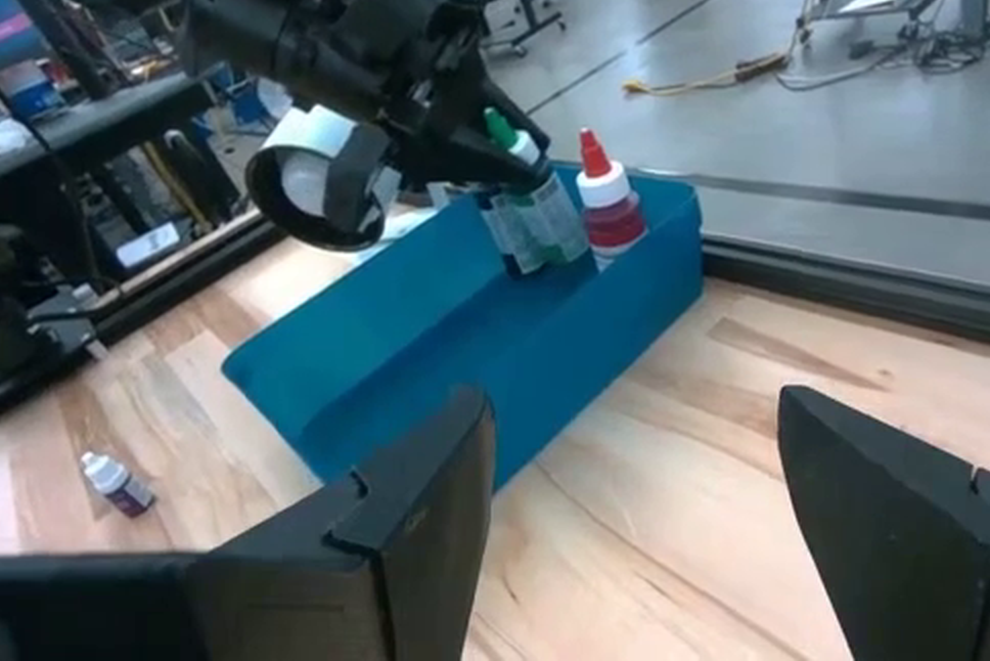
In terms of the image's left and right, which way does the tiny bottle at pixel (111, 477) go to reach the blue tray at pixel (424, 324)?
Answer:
right
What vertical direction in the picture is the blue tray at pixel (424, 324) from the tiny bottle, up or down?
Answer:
up
